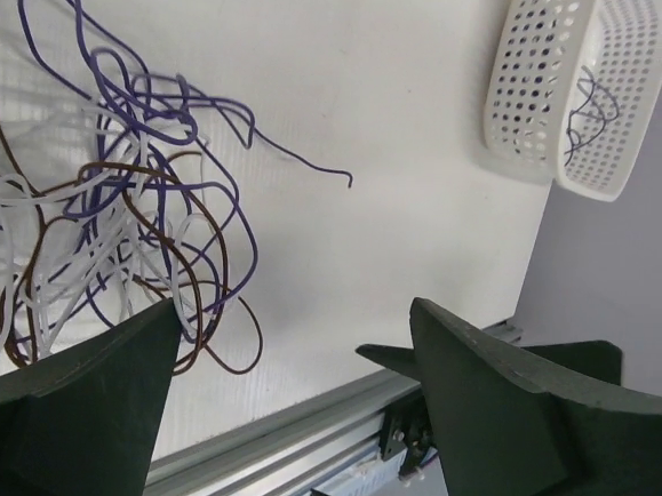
fingertip-to-basket @ (576, 77) distance ... 352 mm
